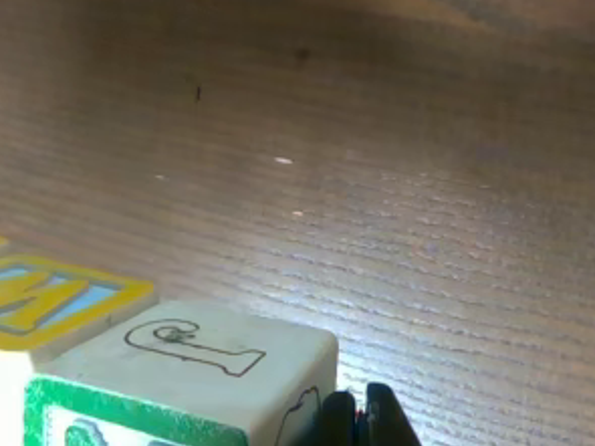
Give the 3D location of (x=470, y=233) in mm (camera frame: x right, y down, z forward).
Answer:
(54, 3, 198)

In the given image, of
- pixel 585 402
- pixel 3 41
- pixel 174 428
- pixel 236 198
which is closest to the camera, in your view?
pixel 174 428

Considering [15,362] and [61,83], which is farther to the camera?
[61,83]

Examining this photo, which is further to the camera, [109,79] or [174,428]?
[109,79]

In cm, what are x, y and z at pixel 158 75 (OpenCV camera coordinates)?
(-4.7, -5.0, 22.6)

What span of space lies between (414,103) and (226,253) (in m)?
0.078

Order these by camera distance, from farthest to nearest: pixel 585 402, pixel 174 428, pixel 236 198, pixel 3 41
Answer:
pixel 3 41 > pixel 236 198 > pixel 585 402 > pixel 174 428

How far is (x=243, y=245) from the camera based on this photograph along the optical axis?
218 millimetres

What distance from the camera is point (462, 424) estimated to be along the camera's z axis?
0.200 m

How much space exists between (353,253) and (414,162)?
0.113 feet

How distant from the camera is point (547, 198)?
0.192 meters

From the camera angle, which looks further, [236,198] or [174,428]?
[236,198]

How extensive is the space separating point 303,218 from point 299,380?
0.437ft

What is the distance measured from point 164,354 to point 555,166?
0.147m

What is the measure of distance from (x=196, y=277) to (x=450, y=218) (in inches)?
3.40

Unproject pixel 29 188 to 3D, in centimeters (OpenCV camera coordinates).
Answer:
(-9.5, -1.2, 24.0)

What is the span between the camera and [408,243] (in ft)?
0.669

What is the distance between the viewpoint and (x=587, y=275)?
0.190 meters

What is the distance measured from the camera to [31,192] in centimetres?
24.0

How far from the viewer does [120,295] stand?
9.7cm

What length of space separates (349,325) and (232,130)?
75 mm

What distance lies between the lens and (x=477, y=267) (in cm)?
19.8

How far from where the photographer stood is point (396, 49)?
204mm
